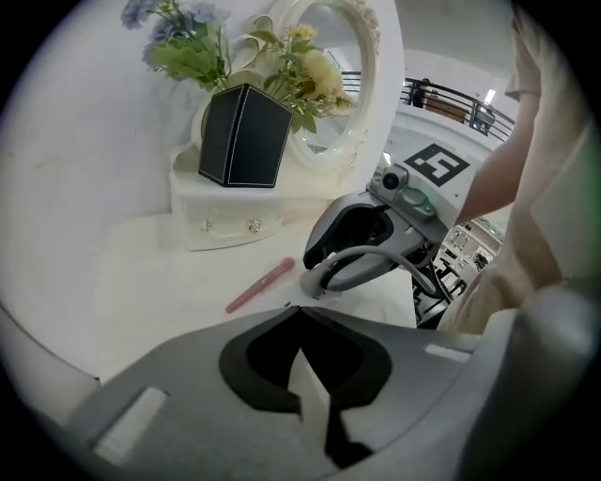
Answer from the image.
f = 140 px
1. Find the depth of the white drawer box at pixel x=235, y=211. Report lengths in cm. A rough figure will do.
Its depth is about 18 cm.
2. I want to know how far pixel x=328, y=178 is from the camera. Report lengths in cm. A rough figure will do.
54 cm or so.
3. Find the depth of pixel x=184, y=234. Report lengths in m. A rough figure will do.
That's 0.16 m.
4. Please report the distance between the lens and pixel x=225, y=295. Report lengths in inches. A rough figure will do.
Around 6 in.
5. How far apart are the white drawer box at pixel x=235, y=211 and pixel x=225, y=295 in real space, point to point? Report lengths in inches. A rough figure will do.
I get 4 in.
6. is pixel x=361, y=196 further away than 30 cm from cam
no
